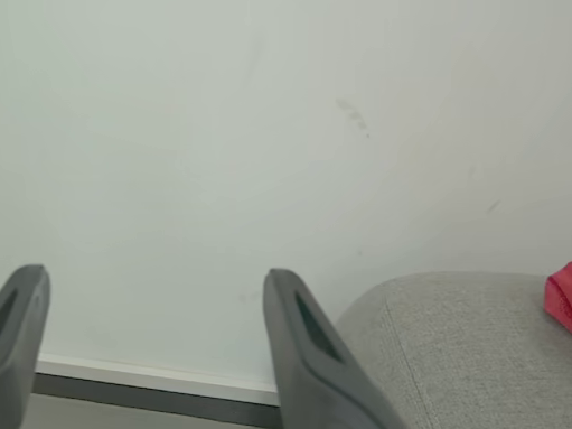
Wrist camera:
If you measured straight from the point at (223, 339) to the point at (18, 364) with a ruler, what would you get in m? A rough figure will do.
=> 0.62
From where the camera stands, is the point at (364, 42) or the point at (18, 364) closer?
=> point at (18, 364)
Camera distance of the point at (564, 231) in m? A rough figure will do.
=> 0.64
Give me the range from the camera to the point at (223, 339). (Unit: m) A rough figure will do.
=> 0.68
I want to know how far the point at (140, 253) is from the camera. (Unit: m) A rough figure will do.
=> 0.63
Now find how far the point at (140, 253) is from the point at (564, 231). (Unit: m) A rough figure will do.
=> 0.46
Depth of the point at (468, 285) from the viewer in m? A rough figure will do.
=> 0.48
